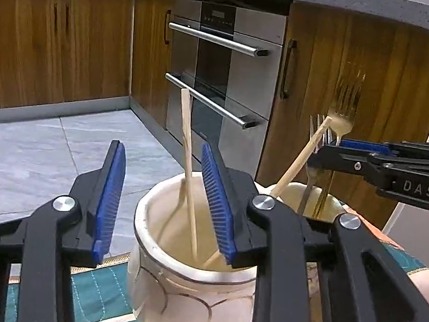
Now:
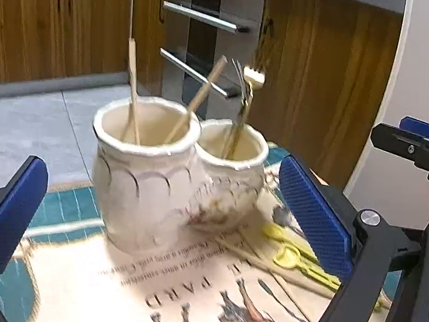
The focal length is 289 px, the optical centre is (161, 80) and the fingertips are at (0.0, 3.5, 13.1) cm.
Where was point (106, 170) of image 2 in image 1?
[160, 291]
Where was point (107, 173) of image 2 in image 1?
[161, 294]
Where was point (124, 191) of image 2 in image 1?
[189, 316]
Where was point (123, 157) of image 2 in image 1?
[189, 285]
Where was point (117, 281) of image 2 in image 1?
out of view
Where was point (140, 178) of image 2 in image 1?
[217, 304]
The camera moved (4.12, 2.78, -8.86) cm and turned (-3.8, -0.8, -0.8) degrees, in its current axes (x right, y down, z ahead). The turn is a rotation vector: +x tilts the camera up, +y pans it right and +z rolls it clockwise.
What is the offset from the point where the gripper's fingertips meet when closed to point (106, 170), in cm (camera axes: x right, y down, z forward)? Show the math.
Match in image 1: (160, 291)
Lens distortion: too large to triangulate
Depth by eye: about 20.9 cm
Right of the camera: about -4.2 cm
Down from the camera: about 6.8 cm
From the fingertips = (right, down, depth) - fingertips = (-4.2, 6.8, 20.9) - (0.0, 3.5, 13.1) = (-4.2, 3.3, 7.8) cm
Between the fingers? no
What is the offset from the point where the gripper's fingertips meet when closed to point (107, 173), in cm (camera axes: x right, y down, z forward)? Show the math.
Match in image 1: (161, 294)
Lens distortion: too large to triangulate
Depth by eye: about 20.8 cm
Right of the camera: about -4.1 cm
Down from the camera: about 7.0 cm
From the fingertips = (right, down, depth) - fingertips = (-4.1, 7.0, 20.8) - (0.0, 3.5, 13.1) = (-4.1, 3.5, 7.7) cm
Between the fingers? no
